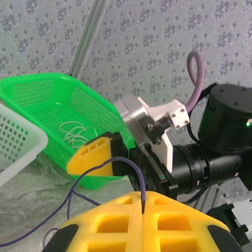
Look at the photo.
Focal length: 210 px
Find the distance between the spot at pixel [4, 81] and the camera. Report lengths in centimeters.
50.4 centimeters.
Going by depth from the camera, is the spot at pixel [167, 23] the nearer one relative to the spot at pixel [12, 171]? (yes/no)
No.
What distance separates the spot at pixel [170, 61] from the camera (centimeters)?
72.3 centimeters.
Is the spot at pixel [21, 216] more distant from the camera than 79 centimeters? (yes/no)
No.
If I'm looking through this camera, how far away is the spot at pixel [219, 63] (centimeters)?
64.1 centimeters.
